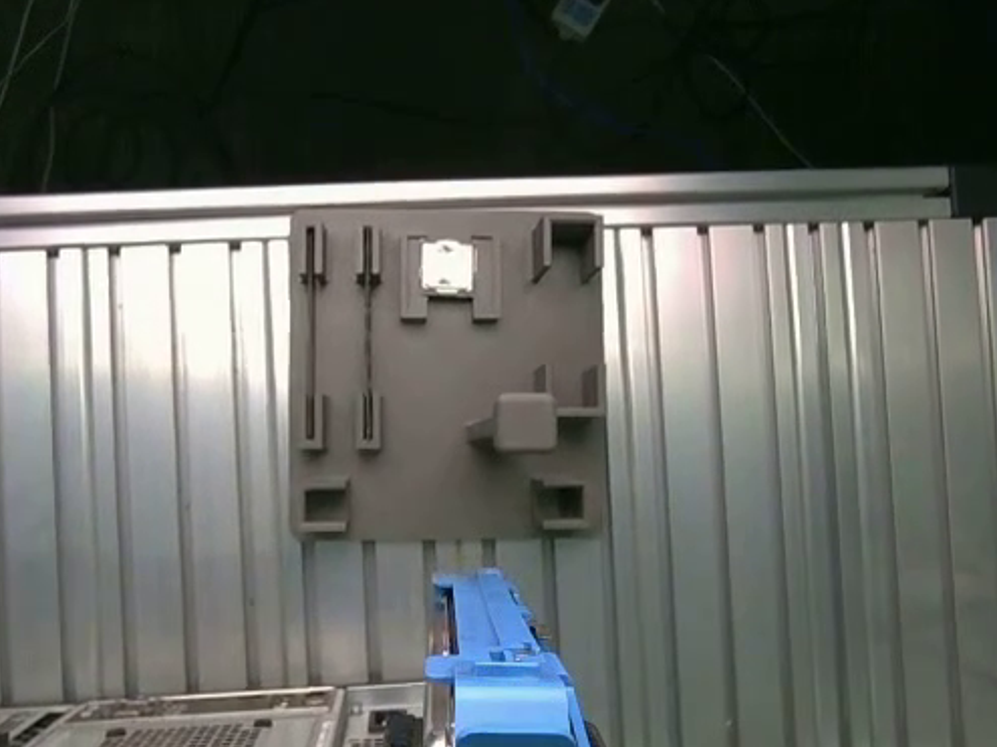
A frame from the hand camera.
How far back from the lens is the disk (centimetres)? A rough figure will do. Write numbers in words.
Twelve centimetres.
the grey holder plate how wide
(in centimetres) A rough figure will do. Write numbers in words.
Twenty centimetres.
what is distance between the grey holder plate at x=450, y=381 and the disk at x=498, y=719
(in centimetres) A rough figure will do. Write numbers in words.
Forty-two centimetres.
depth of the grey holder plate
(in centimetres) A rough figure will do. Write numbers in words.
Fifty-three centimetres.
